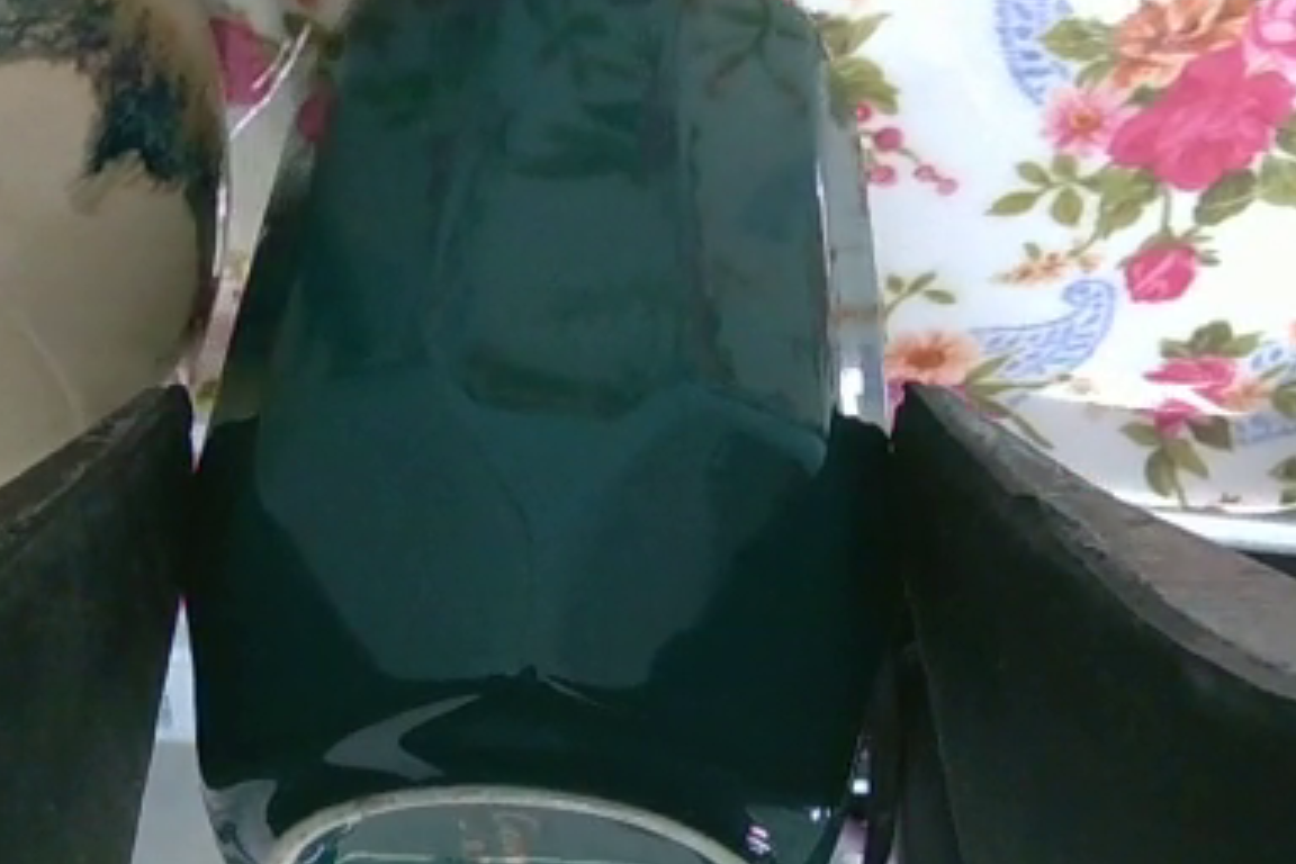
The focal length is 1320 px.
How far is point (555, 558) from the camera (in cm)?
11.3
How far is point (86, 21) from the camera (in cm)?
14.9
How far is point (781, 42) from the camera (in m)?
0.16
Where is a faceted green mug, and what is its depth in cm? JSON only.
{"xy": [541, 585], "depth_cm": 11.2}
